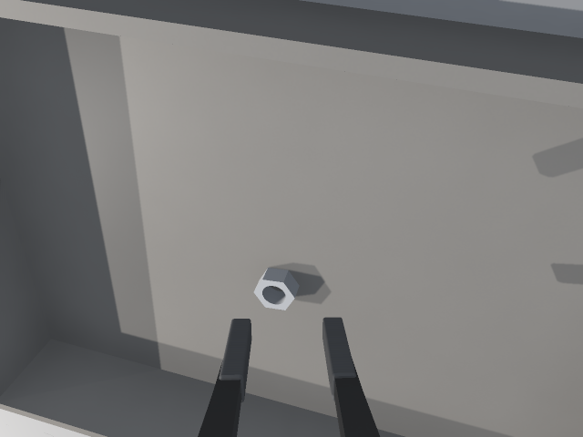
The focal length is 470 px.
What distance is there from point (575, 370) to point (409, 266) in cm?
8.3

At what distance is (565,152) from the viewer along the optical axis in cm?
14.9

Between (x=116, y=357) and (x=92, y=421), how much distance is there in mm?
40

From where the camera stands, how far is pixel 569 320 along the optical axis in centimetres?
18.3

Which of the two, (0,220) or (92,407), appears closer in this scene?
(0,220)

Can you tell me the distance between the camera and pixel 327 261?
19.7cm

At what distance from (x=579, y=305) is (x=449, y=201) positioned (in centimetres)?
6.6

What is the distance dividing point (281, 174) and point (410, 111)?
53 millimetres

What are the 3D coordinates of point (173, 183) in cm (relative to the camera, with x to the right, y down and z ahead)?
(-4.9, -1.4, 19.4)

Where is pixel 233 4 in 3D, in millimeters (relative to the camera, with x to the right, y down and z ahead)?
(-16, -61, 134)

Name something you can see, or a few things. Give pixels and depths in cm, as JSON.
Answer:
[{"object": "tray", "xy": [302, 188], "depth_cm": 18.0}, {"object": "nut", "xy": [274, 295], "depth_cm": 21.0}]

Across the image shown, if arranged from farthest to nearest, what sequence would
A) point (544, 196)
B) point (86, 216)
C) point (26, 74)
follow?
point (86, 216)
point (26, 74)
point (544, 196)

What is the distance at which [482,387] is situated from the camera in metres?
0.214

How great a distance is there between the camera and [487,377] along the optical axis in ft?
0.689

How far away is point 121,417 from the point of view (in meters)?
0.244

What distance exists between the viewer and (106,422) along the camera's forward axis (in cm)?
24.1

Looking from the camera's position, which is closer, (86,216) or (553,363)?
(553,363)

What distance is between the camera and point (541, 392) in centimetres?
20.7
